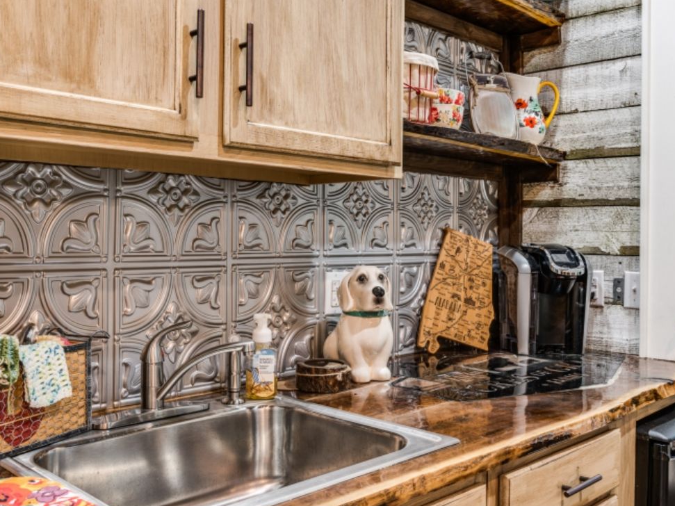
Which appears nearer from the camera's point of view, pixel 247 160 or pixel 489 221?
pixel 247 160

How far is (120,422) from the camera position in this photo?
1337 mm

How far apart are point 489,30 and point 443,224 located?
2.54ft

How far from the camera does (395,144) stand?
1.57 meters

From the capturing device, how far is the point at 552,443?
1.35m

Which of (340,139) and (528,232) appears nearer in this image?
(340,139)

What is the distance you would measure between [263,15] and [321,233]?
2.42 ft

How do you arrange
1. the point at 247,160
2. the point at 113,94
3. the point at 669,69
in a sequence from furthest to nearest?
1. the point at 669,69
2. the point at 247,160
3. the point at 113,94

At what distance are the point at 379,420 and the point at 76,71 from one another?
867 mm

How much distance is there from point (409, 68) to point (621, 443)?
1.10 meters

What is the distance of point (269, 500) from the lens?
38.1 inches

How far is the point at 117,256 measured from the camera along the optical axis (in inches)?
57.7

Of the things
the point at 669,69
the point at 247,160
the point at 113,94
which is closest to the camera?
the point at 113,94

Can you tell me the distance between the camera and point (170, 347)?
1.57 metres

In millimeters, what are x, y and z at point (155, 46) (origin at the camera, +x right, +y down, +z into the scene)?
(-305, -346, 1124)

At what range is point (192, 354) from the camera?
1.61 meters

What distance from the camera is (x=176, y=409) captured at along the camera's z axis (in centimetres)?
143

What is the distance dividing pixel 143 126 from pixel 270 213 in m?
0.67

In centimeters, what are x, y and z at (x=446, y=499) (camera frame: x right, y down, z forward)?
(19, 42, 116)

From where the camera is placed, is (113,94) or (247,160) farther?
(247,160)

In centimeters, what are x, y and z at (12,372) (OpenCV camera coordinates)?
(-52, 19, 109)

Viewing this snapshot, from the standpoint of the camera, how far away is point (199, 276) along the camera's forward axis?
1.62 meters

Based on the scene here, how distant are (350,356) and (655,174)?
3.95 ft
